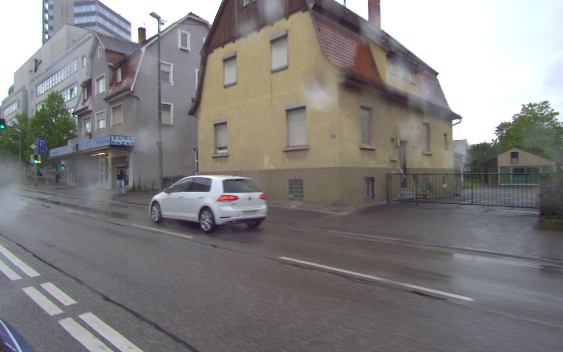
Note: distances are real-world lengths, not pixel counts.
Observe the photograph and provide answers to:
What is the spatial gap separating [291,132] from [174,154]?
48.6 feet

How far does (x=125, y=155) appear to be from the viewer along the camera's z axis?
79.2 feet

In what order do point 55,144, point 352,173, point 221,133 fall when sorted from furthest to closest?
point 55,144
point 221,133
point 352,173

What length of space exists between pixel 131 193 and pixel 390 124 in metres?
17.5

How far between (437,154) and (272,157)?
1004 centimetres

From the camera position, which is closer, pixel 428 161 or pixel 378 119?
pixel 378 119

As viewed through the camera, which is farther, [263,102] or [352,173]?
[263,102]

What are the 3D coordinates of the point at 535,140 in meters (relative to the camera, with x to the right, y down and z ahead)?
(47.06, -6.42, 63.17)

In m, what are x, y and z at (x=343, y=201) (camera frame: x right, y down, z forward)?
(2.17, 0.86, 12.03)

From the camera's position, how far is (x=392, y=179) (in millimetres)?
14666

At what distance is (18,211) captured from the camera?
1487 cm

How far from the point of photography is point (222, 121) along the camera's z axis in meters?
16.6

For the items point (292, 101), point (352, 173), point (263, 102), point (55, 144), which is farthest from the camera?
point (55, 144)

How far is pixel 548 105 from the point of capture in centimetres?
6187

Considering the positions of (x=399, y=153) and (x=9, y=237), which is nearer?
(x=9, y=237)

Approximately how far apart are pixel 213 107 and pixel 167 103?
999 cm

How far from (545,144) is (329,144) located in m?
66.8

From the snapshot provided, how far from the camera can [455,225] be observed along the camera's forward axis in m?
9.22

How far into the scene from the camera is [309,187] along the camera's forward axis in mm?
12831

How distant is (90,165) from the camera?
31.2m

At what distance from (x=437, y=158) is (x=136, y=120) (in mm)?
19399

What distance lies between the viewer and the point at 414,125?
16692mm

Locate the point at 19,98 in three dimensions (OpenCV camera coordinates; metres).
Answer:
(-57.71, -16.56, 76.84)
